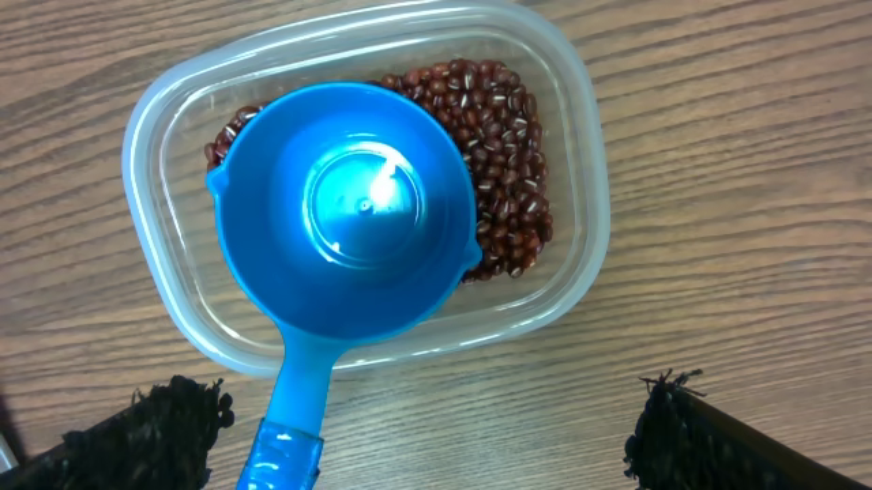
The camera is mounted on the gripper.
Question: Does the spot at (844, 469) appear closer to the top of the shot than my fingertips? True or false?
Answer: False

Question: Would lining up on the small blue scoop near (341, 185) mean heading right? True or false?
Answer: False

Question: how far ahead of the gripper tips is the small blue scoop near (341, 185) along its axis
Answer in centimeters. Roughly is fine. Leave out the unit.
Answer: 10

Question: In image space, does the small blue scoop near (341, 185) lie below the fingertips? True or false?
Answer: False

